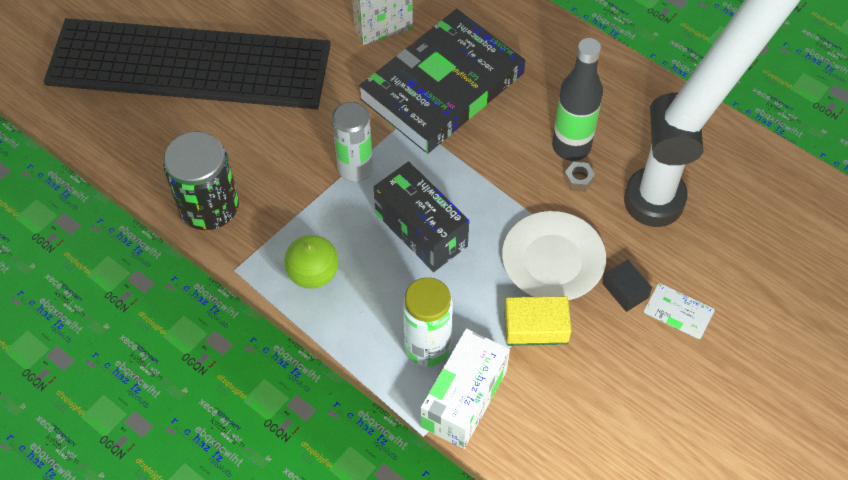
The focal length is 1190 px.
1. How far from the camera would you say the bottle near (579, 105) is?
1.67m
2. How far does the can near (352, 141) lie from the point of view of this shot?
1.68m
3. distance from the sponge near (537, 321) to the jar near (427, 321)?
0.18m
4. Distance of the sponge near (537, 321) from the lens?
1.61m
